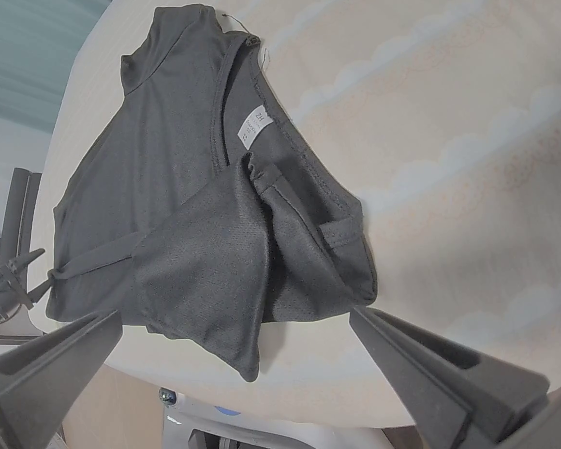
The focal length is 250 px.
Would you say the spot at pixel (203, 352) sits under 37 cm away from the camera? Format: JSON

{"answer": true}

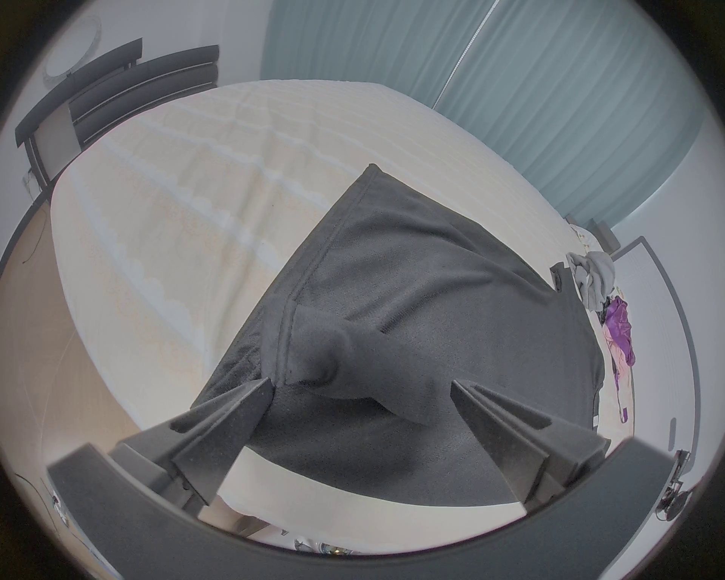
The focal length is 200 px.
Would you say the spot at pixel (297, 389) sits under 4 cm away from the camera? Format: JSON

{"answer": false}

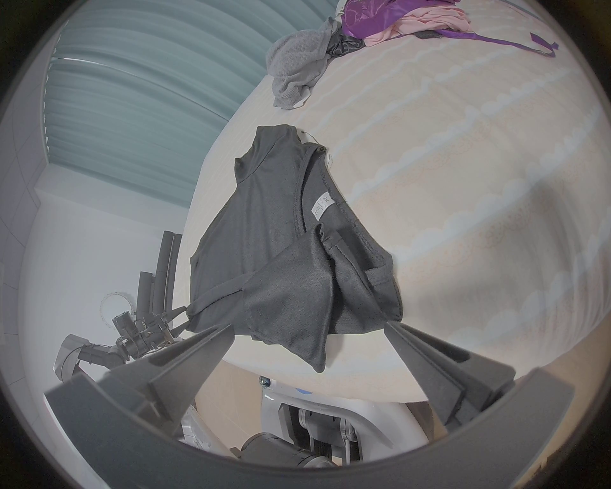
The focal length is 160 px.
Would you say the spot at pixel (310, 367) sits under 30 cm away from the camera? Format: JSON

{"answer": true}

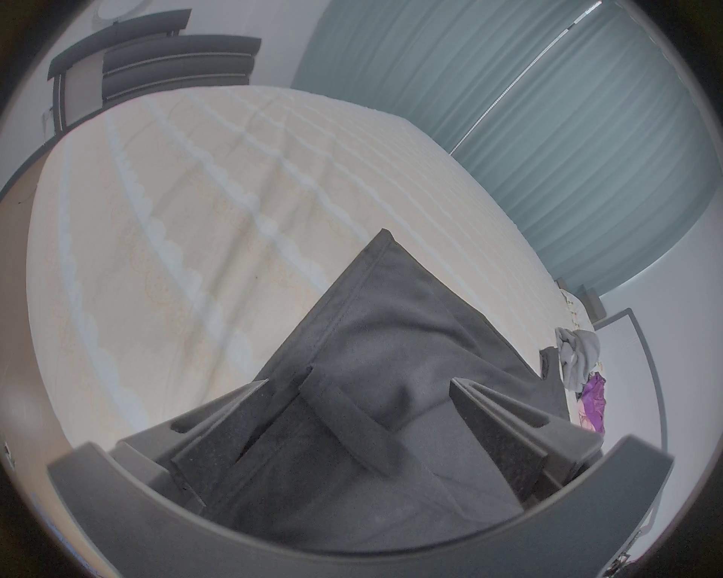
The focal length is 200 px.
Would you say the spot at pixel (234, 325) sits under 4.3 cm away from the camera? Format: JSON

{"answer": false}

